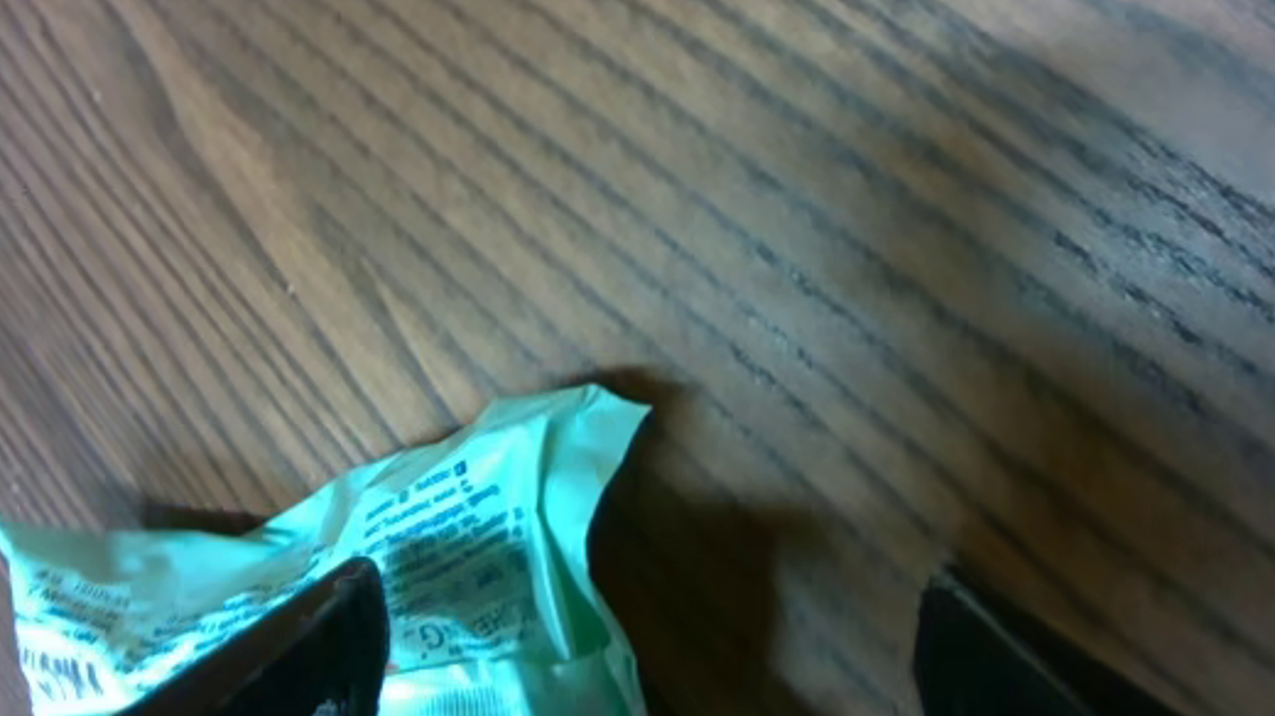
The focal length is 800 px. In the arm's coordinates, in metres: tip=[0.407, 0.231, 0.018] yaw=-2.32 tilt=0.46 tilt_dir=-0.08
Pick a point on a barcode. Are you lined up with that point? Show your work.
Barcode: at (62, 675)
Going straight down, the gripper lands at: (696, 535)
Error right in the picture ≈ -0.093 m
Error up in the picture ≈ -0.022 m
Picture right, in the arm's axes = (cos(yaw), sin(yaw)) = (cos(-2.32), sin(-2.32)) = (-0.681, -0.732)
Picture up, in the arm's axes = (-sin(yaw), cos(yaw)) = (0.732, -0.681)
Move = error right · picture right + error up · picture up = -0.093 · (-0.681, -0.732) + (-0.022) · (0.732, -0.681) = (0.047, 0.083) m
New position = tip + move = (0.407, 0.231) + (0.047, 0.083) = (0.454, 0.314) m
Length of the move = √(0.047² + 0.083²) = 0.095 m
Lined up (within 0.02 m)? 0.095 ≥ 0.02, so no
